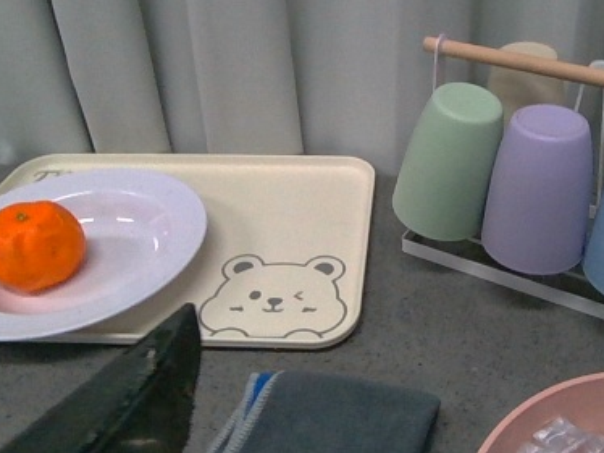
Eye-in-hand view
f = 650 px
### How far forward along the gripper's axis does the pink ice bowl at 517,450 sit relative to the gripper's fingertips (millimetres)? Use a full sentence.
The approach-axis offset between the TCP and the pink ice bowl at 517,450 is 127 millimetres.

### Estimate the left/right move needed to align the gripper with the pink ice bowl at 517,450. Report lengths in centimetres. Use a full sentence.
The left/right gap between the gripper fingers and the pink ice bowl at 517,450 measures 5.4 centimetres right.

